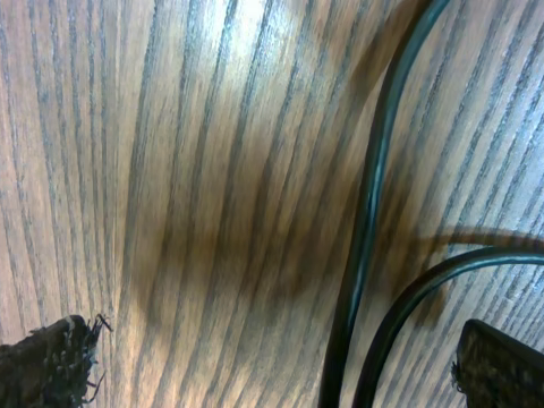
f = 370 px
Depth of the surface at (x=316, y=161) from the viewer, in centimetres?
9.5 centimetres or so.
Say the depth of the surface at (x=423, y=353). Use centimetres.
Roughly 11.2 centimetres.
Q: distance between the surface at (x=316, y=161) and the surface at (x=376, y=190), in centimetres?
About 1.7 centimetres.
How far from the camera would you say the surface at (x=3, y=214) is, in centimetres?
Roughly 11.8 centimetres.
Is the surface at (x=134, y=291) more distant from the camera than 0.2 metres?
No
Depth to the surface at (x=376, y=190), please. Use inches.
3.7 inches or so.
